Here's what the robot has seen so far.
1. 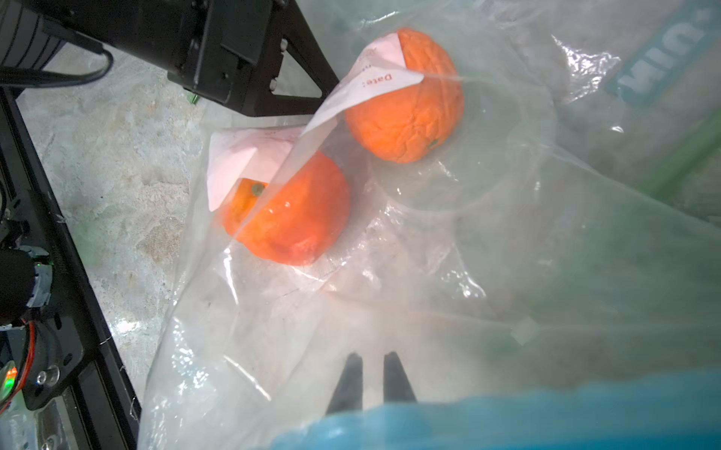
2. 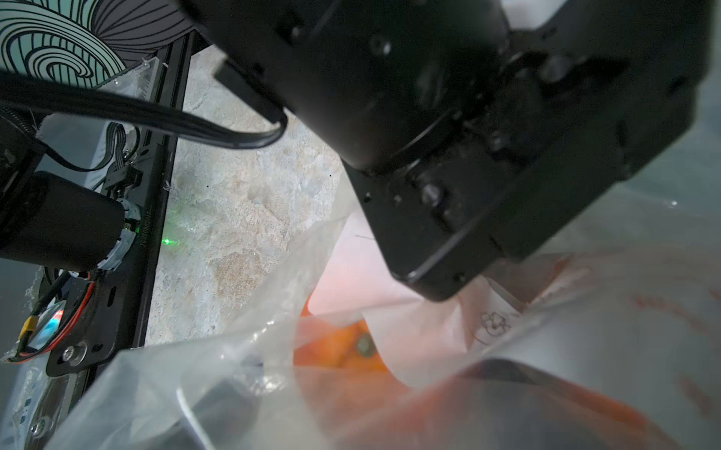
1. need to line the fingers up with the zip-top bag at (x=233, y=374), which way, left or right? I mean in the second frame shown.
Left.
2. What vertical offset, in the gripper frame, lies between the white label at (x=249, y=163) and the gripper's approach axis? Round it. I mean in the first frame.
Up 5 centimeters.
